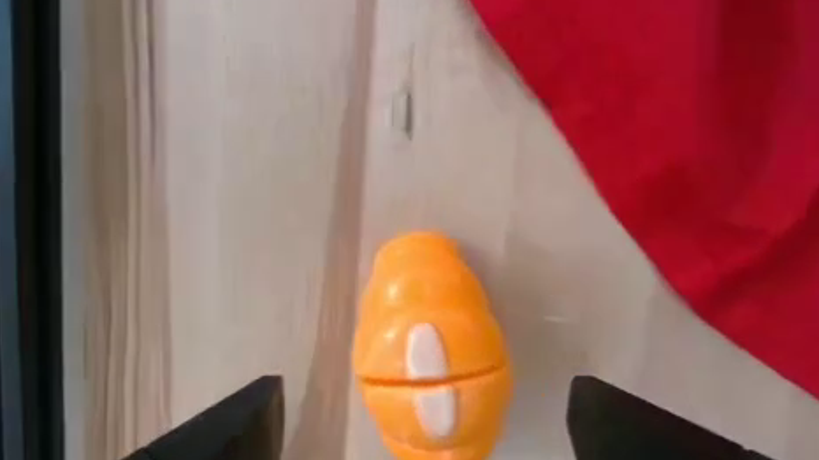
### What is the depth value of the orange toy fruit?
Around 143 millimetres

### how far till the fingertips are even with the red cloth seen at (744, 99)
Around 65 millimetres

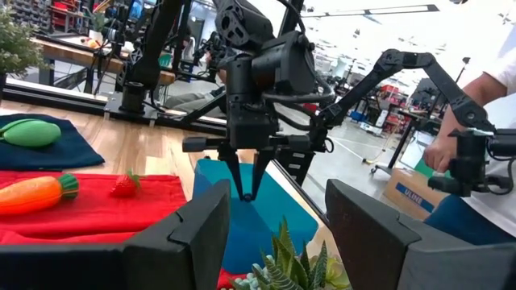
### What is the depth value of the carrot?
Around 302 millimetres

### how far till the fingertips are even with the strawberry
Around 247 millimetres

